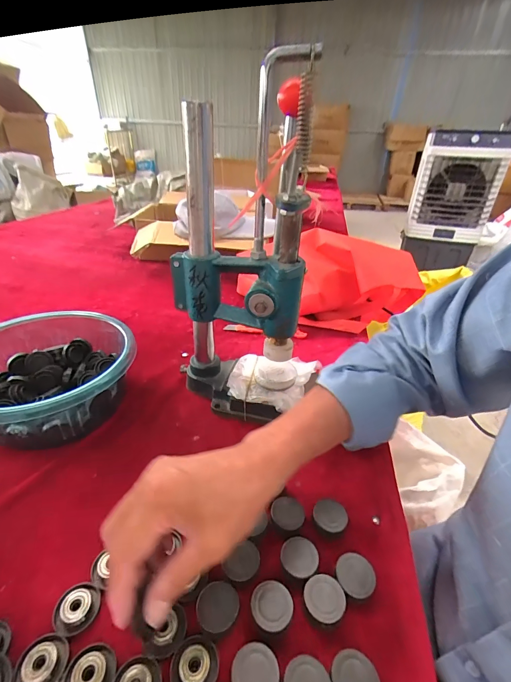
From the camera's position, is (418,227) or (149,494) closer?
(149,494)

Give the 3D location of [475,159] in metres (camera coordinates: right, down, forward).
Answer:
(1.499, -1.234, 2.187)

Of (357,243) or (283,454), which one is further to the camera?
(357,243)

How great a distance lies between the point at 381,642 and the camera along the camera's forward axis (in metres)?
0.244

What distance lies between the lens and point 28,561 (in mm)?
283

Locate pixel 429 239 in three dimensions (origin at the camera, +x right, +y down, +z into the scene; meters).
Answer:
(1.335, -0.784, 2.469)

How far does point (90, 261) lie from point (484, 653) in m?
1.041

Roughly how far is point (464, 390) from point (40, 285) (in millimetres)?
907

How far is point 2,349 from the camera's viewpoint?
1.469 feet

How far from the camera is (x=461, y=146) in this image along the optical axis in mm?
2158

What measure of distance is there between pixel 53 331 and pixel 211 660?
1.442 feet

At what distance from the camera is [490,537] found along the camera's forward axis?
0.273 metres

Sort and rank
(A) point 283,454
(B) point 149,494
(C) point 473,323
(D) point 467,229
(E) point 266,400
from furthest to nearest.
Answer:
(D) point 467,229
(E) point 266,400
(C) point 473,323
(A) point 283,454
(B) point 149,494

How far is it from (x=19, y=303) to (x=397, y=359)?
0.768 metres

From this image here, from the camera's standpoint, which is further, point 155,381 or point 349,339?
point 349,339

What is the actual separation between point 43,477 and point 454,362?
0.440 meters

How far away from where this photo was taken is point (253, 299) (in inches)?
14.43

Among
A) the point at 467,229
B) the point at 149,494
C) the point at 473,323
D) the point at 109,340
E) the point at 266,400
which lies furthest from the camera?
the point at 467,229

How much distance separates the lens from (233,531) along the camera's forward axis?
0.220 m

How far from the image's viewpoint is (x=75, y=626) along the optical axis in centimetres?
24.5

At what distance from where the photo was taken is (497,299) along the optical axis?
0.270m

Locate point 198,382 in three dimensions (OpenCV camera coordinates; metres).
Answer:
(-0.082, 0.059, 0.460)

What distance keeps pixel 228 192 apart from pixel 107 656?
1424 mm
